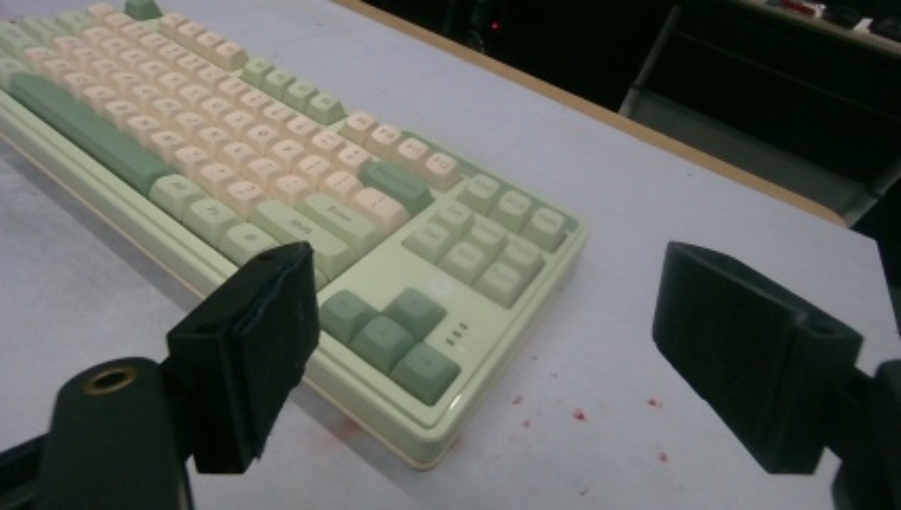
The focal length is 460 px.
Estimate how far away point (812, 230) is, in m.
0.38
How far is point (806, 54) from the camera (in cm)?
128.0
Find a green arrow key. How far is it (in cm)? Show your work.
Location: (394, 336)
Opposite edges: (366, 361), (396, 325)
Span in the image = sqrt((396 - 366)^2 + (361 - 325)^2) = 47 px
True span ≈ 1.7 cm
Distance = focal length * true span / span in the image = 460 * 1.7 / 47 = 16.6 cm
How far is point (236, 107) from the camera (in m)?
0.26
